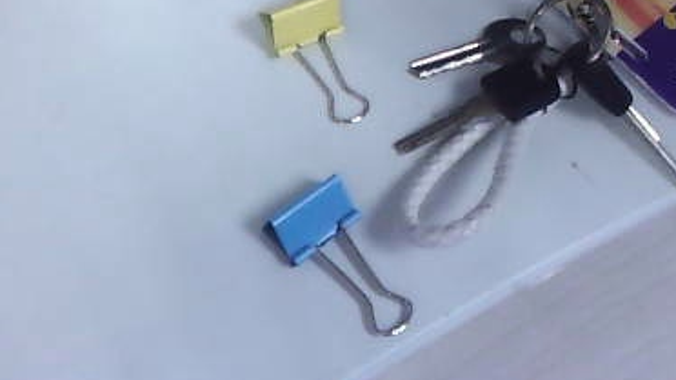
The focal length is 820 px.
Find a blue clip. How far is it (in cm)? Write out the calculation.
Location: (322, 215)
Edge pixels: (299, 198), (394, 335)
Apparent size = sqrt((394 - 299)^2 + (335 - 198)^2) = 167 px
True size: about 4.8 cm
Distance = focal length * true size / apparent size = 820 * 4.8 / 167 = 23.6 cm
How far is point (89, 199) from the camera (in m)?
0.24
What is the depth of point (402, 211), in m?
0.26
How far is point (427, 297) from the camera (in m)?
0.24
